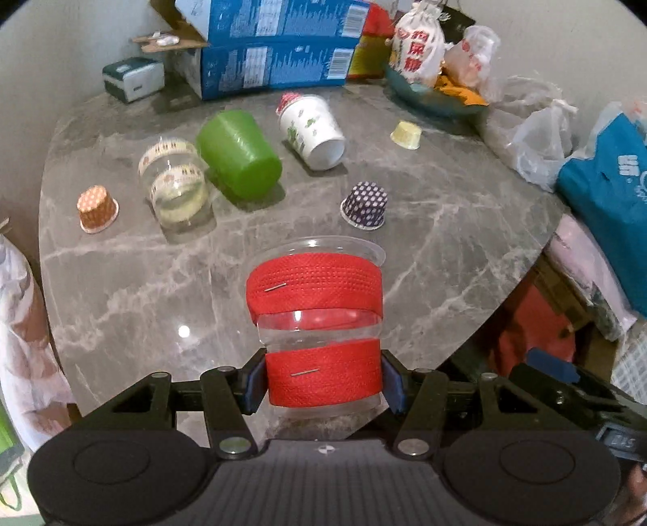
Q1. Would a hand coming straight in from the right edge of the frame pass the dark polka-dot paper cup seen at (364, 204)'s horizontal position before reaching the green plastic cup seen at (239, 160)'s? Answer in JSON.
A1. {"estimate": "yes"}

Q2. Between the green plastic cup seen at (239, 160) and the dark polka-dot paper cup seen at (364, 204), which has the smaller pixel column number, counting from the image's left edge: the dark polka-dot paper cup seen at (364, 204) or the green plastic cup seen at (239, 160)? Answer in JSON.
A2. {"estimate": "the green plastic cup"}

